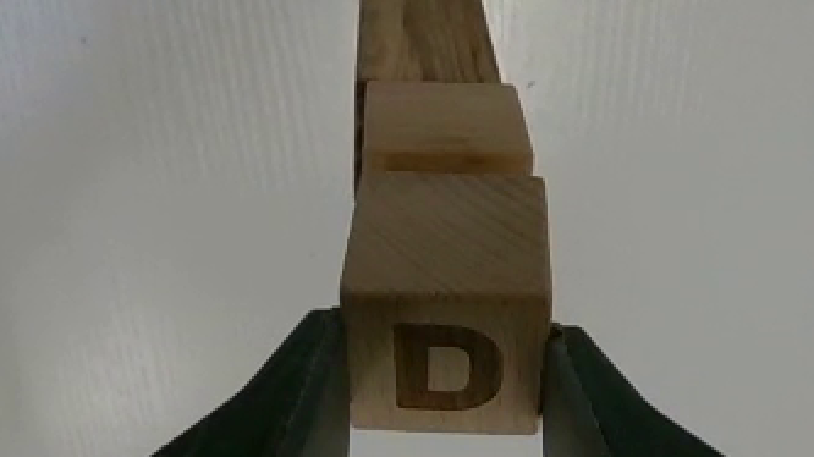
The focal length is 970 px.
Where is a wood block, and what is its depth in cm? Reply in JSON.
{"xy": [448, 282], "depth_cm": 13.4}
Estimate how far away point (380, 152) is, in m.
0.164
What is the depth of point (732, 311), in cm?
38.2
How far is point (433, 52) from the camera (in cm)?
20.2
